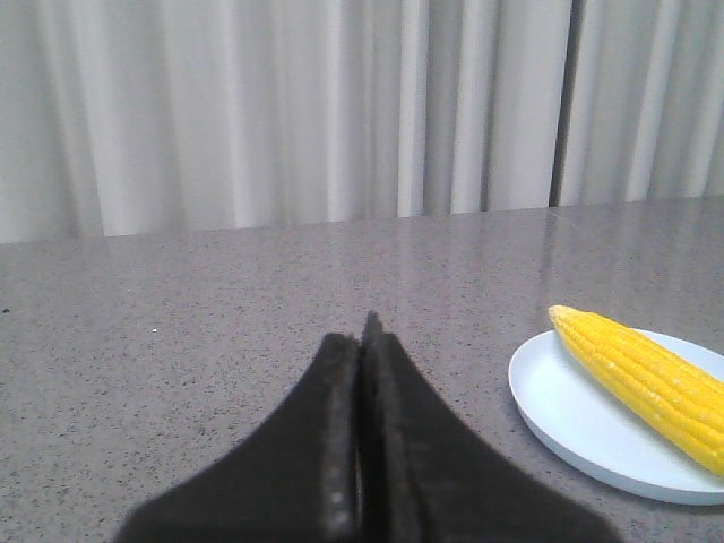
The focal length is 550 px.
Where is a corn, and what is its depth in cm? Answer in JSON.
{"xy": [664, 389], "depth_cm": 36.1}
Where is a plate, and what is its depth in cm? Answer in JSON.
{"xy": [571, 413], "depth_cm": 39.6}
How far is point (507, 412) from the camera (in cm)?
40.3
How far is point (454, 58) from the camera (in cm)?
77.6
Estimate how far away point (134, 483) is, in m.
0.344
